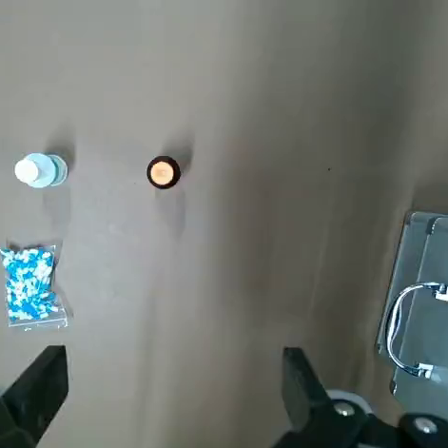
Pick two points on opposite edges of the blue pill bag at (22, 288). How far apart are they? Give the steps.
Physical span ≈ 7.3 cm
Edges: (5, 291), (51, 284)
Apparent span = √((51 - 5)² + (291 - 284)²) = 47 px
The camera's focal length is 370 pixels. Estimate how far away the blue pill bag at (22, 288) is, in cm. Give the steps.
Depth = focal length × physical span / apparent span = 370 × 7.3 / 47 = 57.5 cm
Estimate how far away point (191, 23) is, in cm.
52.4
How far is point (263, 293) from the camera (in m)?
0.601
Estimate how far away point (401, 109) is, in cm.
55.7
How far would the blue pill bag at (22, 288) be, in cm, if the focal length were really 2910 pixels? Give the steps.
Depth = focal length × physical span / apparent span = 2910 × 7.3 / 47 = 452.0 cm
